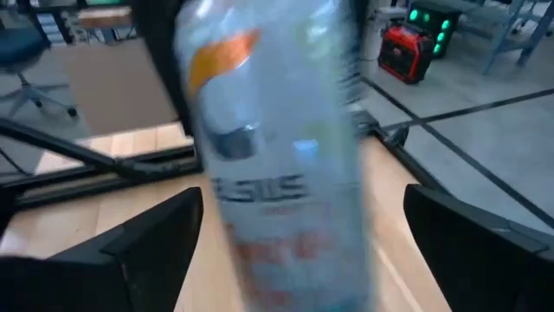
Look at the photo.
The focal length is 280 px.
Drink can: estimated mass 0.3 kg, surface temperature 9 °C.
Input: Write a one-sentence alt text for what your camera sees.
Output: A blurry drink can fills the middle of the view between two dark gripper fingers, above a light wooden surface in a workshop-like room.
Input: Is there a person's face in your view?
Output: No, there isn't.
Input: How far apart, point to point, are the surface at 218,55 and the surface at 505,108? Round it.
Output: 9 feet.
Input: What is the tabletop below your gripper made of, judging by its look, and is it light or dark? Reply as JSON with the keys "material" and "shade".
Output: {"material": "wood", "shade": "light"}
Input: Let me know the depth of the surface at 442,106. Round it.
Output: 8 feet.
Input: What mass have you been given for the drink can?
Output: The drink can's estimated mass is given as 0.3 kg.
